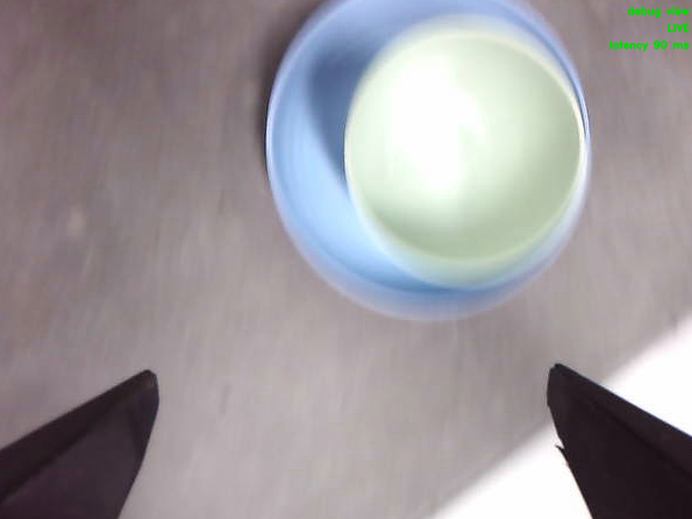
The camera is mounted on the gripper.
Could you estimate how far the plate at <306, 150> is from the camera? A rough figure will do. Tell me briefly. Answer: Looks like 32 cm.
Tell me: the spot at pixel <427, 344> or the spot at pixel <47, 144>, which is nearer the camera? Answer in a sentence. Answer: The spot at pixel <47, 144> is the nearer one.
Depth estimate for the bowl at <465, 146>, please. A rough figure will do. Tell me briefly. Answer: 33 cm or so.
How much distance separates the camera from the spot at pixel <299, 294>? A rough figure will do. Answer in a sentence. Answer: That's 33 cm.
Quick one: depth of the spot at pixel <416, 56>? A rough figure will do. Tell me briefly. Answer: Approximately 29 cm.
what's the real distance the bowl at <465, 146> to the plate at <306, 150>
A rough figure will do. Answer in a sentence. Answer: I get 10 cm.
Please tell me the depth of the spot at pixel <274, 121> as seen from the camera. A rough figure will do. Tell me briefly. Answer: Estimated at 30 cm.
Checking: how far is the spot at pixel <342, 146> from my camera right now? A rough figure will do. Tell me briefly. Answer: 32 cm.
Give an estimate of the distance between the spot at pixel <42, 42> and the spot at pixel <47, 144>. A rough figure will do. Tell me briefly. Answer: 6 cm or so.
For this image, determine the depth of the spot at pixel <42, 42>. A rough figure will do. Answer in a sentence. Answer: The camera is 30 cm from the spot at pixel <42, 42>.
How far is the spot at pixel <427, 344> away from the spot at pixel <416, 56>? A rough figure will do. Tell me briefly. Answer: About 18 cm apart.
